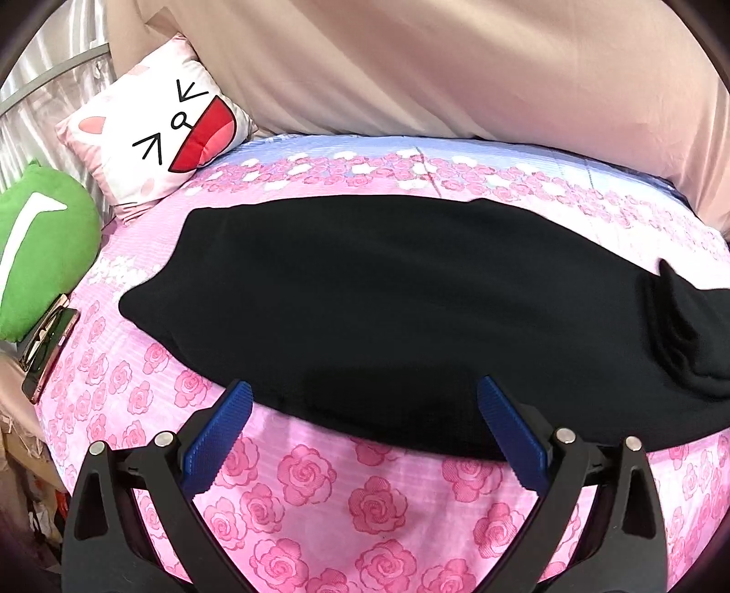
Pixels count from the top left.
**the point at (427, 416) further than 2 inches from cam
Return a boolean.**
true

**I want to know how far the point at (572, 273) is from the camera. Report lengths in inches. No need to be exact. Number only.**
7

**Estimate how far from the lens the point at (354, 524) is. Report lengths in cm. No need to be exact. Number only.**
11

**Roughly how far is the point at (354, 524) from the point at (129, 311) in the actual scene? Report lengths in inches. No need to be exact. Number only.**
11

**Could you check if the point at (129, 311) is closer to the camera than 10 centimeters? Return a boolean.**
false

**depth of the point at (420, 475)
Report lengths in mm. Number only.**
123

